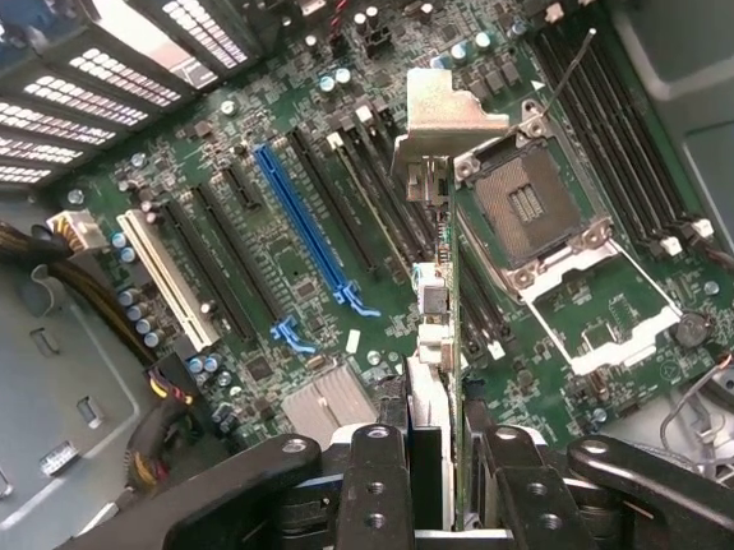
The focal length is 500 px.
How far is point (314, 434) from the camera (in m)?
0.289
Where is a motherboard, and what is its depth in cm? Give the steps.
Location: (264, 234)
Edge pixels: (180, 356), (656, 118)
Span in pixels = sqrt((656 - 180)**2 + (356 - 118)**2) = 532 px
Real span ~ 30.8 cm
Distance from the camera = focal length * real span / span in pixels = 500 * 30.8 / 532 = 28.9 cm
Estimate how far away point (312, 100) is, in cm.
28.2
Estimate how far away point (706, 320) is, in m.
0.293
